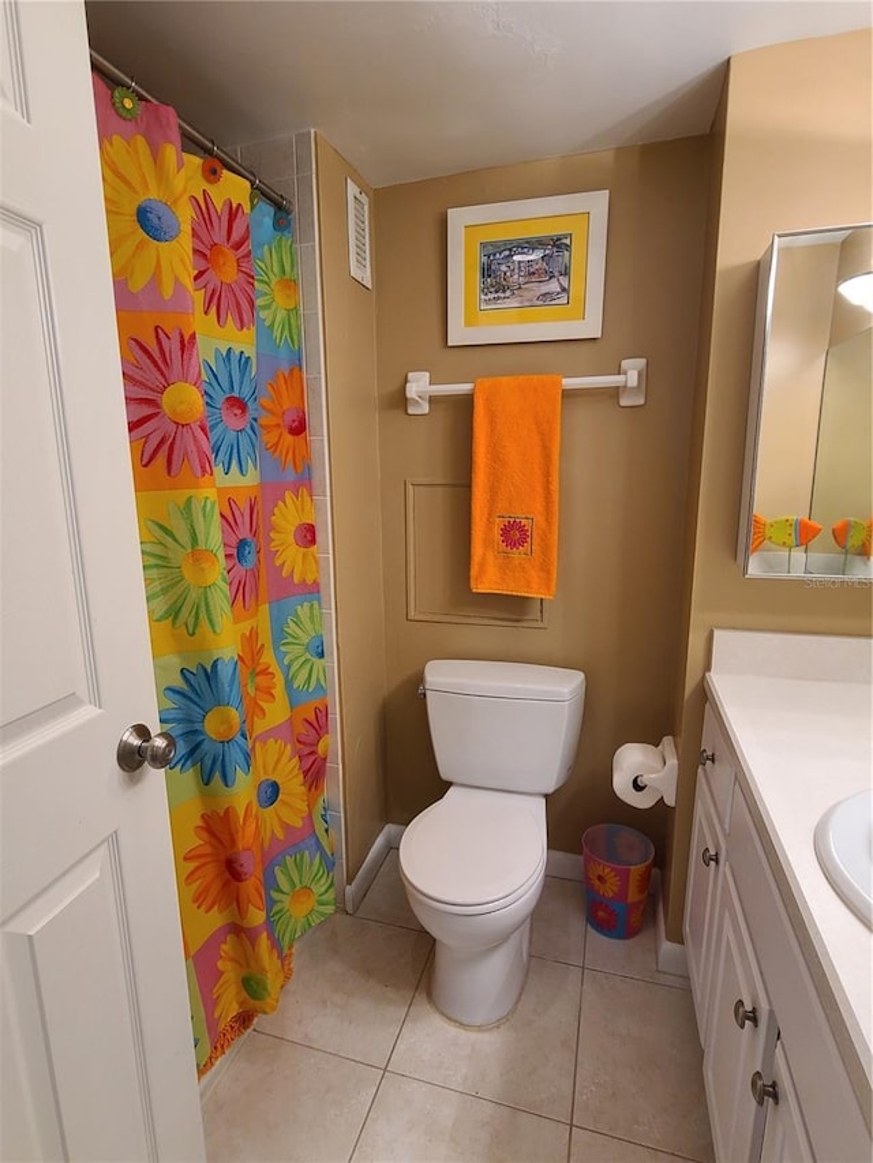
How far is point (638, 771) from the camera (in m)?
1.622
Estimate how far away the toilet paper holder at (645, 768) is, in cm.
160.9
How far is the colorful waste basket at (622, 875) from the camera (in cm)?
171.7
